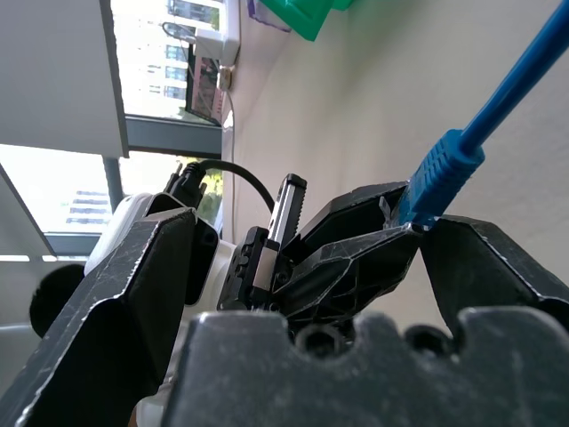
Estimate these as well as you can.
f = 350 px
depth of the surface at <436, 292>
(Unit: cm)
Close to 8.8 cm.

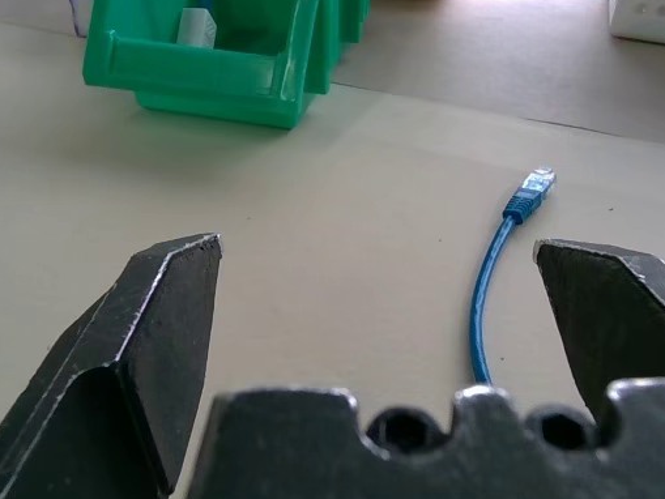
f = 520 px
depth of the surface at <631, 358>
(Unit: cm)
Close to 7.2 cm.

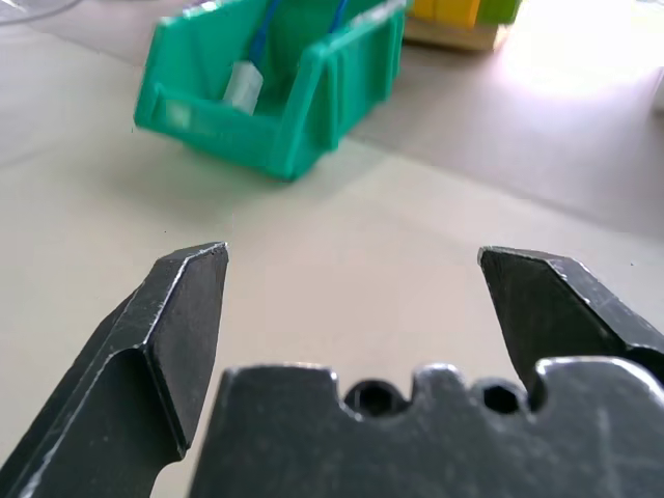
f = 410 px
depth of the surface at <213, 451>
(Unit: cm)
Close to 4.5 cm.

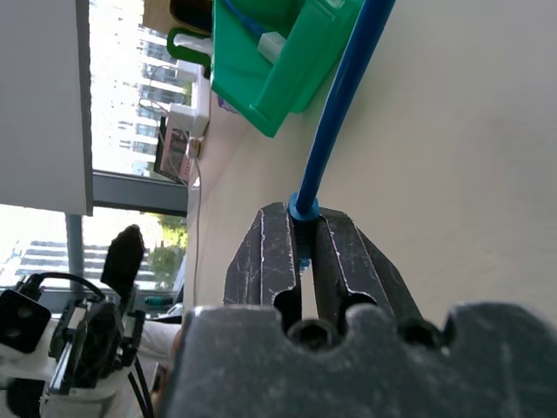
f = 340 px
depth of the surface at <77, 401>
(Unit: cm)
Close to 26.8 cm.

